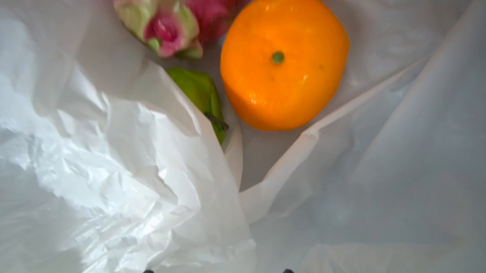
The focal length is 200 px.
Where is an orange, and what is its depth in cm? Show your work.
Location: (286, 42)
Opposite edges: (220, 62), (345, 62)
Size in pixels = 345 - 220 = 125 px
Real size: about 6.8 cm
Distance from the camera = focal length * real size / size in pixels = 200 * 6.8 / 125 = 10.9 cm
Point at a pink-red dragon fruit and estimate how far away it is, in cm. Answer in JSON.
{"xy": [174, 21], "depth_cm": 11.4}
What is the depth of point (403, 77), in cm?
13.2
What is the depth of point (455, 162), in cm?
12.9
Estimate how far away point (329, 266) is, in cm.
16.0
